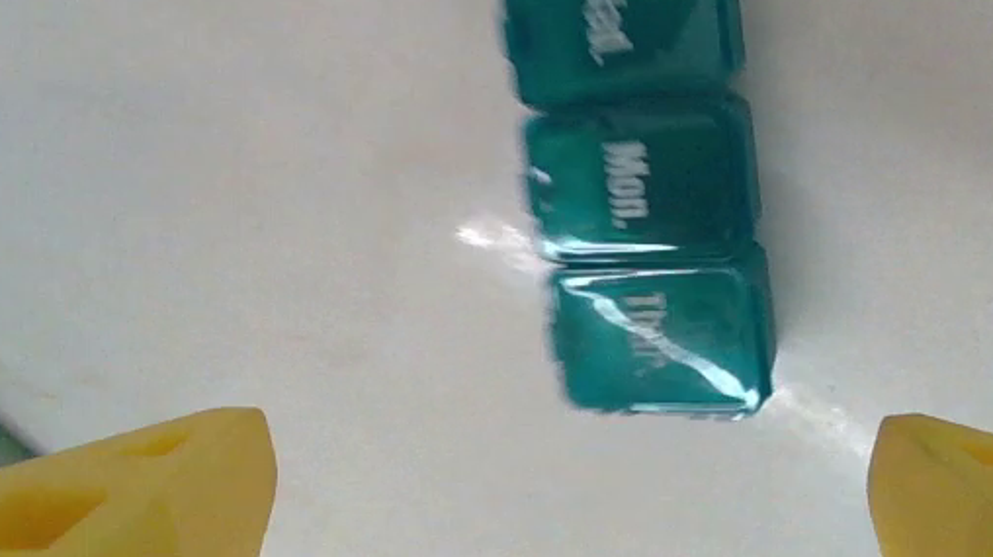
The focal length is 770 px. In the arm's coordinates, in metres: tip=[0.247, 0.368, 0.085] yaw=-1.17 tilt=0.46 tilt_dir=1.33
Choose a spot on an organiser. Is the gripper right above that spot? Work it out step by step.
Organiser: at (646, 165)
Going straight down, the gripper lands at: (667, 318)
Error right in the picture ≈ -0.004 m
Error up in the picture ≈ 0.028 m
Picture right, in the arm's axes = (cos(yaw), sin(yaw)) = (cos(-1.17), sin(-1.17)) = (0.390, -0.921)
Picture up, in the arm's axes = (-sin(yaw), cos(yaw)) = (0.921, 0.390)
Move = error right × picture right + error up × picture up = -0.004 × (0.390, -0.921) + 0.028 × (0.921, 0.390) = (0.024, 0.015) m
New position = tip + move = (0.247, 0.368) + (0.024, 0.015) = (0.271, 0.383) m
Distance to move = √(0.024² + 0.015²) = 0.028 m
Lined up (within 0.02 m)? 0.028 ≥ 0.02, so no
